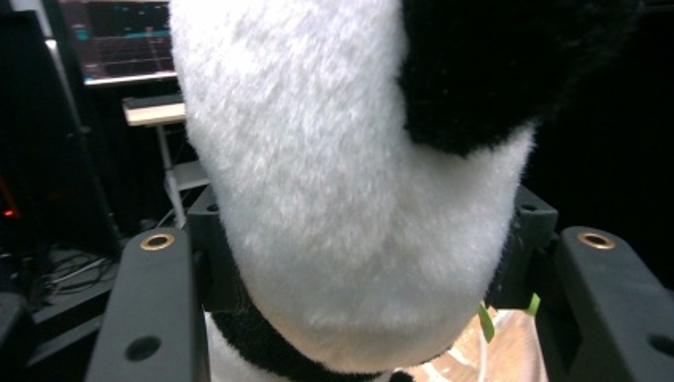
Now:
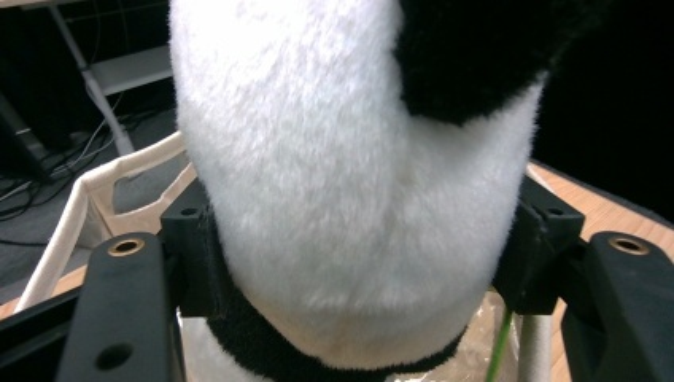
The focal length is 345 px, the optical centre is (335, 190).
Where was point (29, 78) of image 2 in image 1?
[124, 174]
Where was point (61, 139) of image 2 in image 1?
[133, 224]
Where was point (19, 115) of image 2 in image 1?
[108, 202]
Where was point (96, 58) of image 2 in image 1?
[177, 160]
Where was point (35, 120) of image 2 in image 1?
[118, 206]
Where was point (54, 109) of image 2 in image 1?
[135, 198]
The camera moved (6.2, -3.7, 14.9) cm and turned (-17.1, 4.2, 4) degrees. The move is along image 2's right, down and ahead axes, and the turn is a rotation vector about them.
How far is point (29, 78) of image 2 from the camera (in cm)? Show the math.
Same point in image 1: (124, 174)
Lens distortion: small
Without the rotation = (124, 174) rotated by (17.1, -4.2, -4) degrees = (70, 80)
Parallax in x = 70 − 29 = 41 px
Pixels from centre = 70 − 335 = -265 px
Depth = (focal length × move right − pixels from centre × move ahead) / parallax = (345 × 6.2 − (-265) × 14.9) / 41 = (2139 − (-3948.5)) / 41 = 6087.5 / 41 = 148.5 cm
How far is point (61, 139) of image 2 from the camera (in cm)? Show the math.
Same point in image 1: (133, 224)
Lens distortion: small
Without the rotation = (133, 224) rotated by (17.1, -4.2, -4) degrees = (95, 135)
Parallax in x = 95 − 61 = 34 px
Pixels from centre = 95 − 335 = -240 px
Depth = (focal length × move right − pixels from centre × move ahead) / parallax = (345 × 6.2 − (-240) × 14.9) / 34 = (2139 − (-3576)) / 34 = 5715 / 34 = 168.1 cm
